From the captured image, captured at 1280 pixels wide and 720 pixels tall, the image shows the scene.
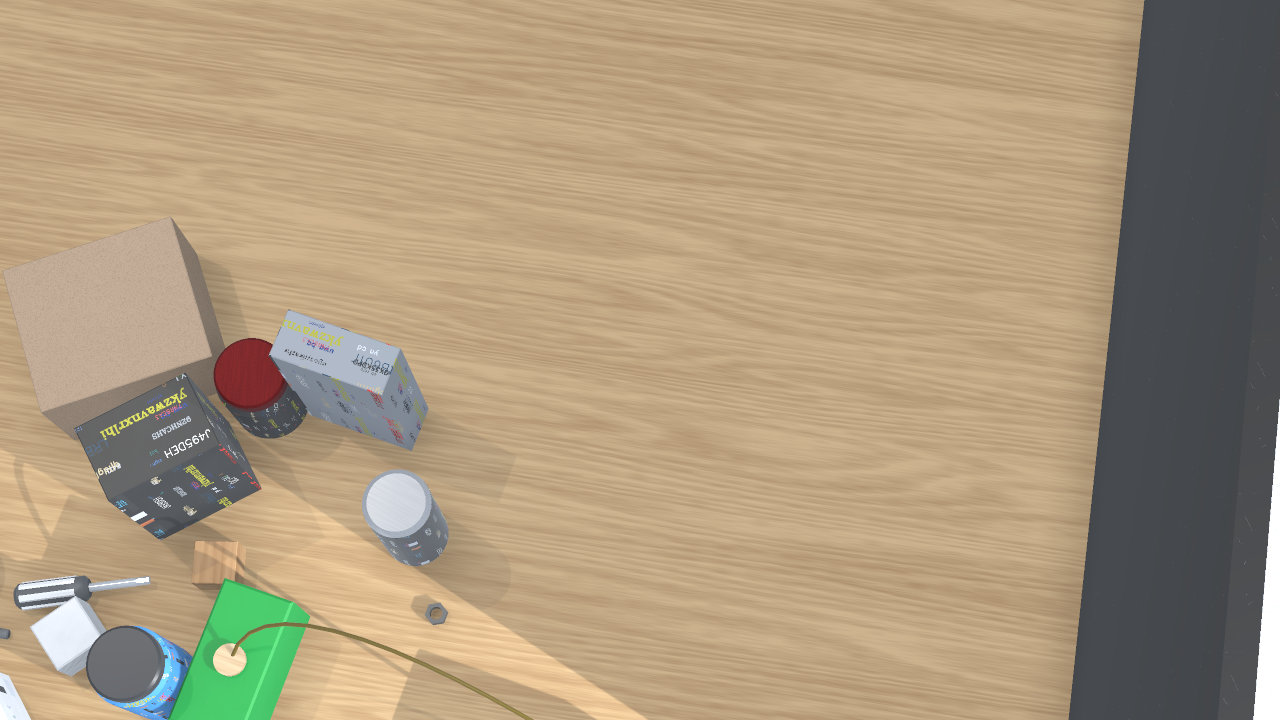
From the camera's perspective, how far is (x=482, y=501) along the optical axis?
1.70 m

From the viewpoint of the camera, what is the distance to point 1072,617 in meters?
1.67

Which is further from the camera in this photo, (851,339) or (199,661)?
(851,339)

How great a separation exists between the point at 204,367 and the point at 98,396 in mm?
85

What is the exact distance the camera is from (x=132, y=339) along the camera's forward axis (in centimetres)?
163.7

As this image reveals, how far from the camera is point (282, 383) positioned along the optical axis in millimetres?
1625

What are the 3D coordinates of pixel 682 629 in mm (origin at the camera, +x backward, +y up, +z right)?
(-1669, -218, 34)

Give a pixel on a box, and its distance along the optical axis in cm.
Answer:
(168,458), 154.2 cm

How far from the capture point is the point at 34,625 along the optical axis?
64.33 inches

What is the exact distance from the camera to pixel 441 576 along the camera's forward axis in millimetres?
1683

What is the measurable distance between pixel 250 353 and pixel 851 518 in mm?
502

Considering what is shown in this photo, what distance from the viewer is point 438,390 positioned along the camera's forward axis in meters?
1.72

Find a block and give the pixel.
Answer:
(217, 563)

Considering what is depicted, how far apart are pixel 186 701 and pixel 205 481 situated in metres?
0.17

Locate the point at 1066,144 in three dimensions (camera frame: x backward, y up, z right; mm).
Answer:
(-1775, 185, 366)

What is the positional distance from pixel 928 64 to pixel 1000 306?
226 mm

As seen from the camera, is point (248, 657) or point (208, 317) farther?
point (208, 317)

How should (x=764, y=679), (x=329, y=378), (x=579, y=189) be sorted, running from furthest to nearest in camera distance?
1. (x=579, y=189)
2. (x=764, y=679)
3. (x=329, y=378)

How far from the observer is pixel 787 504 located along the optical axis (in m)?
1.70
